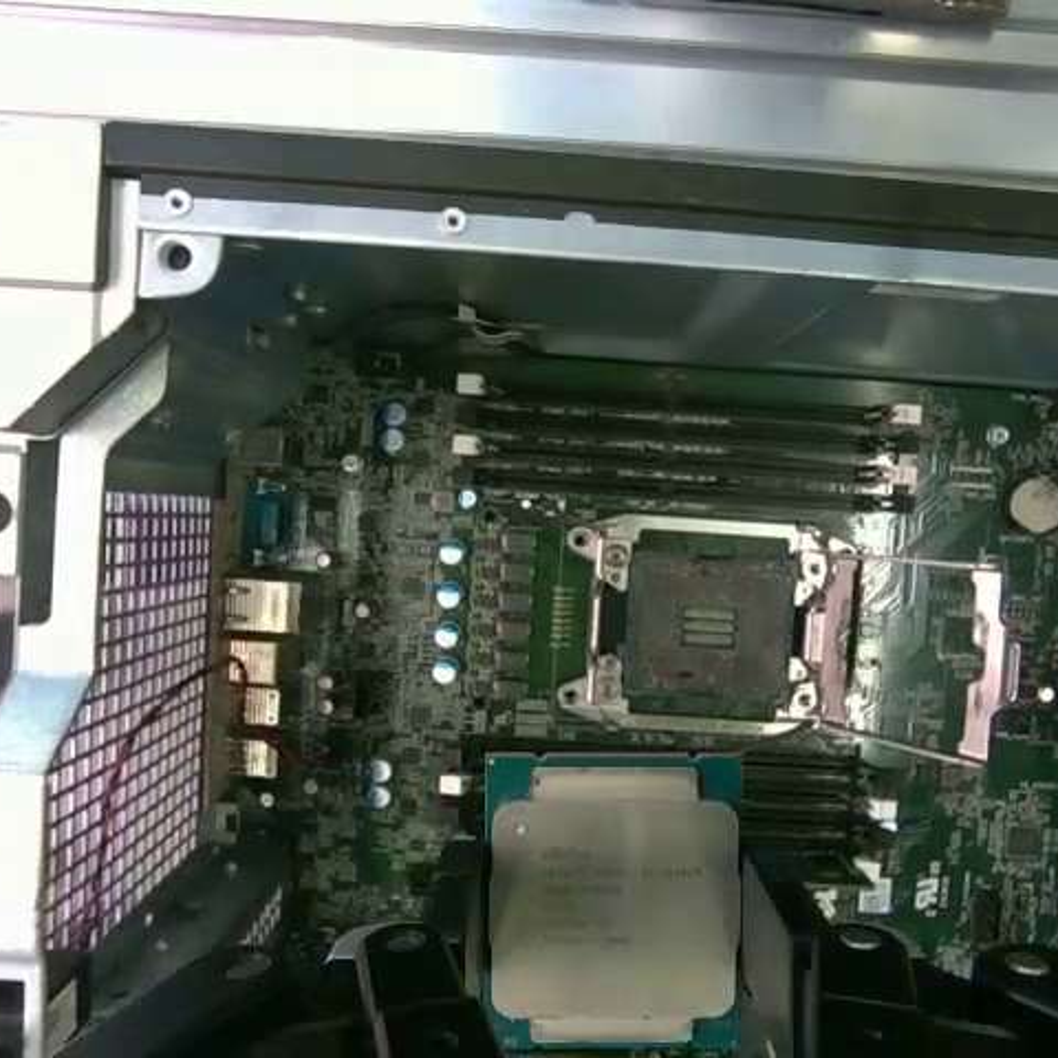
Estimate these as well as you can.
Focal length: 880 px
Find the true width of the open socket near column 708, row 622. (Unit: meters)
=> 0.074 meters
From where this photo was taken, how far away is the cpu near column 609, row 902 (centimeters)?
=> 15.1 centimeters
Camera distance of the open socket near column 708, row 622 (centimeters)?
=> 31.0 centimeters
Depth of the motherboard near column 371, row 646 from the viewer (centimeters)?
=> 31.2 centimeters
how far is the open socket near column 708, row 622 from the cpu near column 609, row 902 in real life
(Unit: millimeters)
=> 169 millimeters
